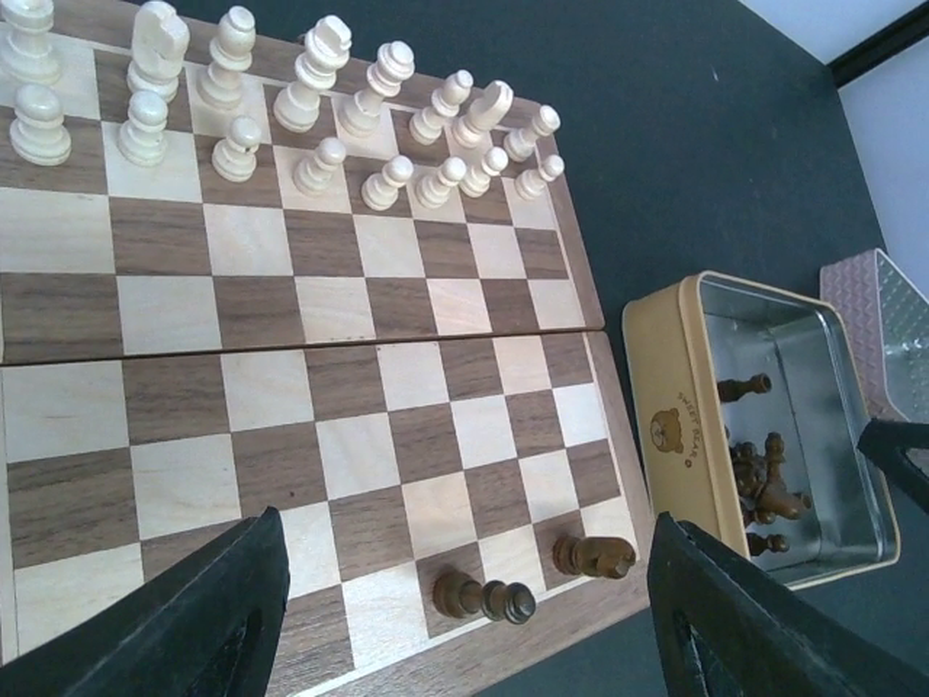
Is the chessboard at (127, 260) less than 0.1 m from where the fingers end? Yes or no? no
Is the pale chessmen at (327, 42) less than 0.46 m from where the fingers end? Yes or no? yes
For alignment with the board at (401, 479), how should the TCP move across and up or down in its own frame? 0.028 m to the left, then 0.074 m down
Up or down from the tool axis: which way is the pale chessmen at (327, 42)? up
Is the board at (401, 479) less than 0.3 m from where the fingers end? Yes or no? yes
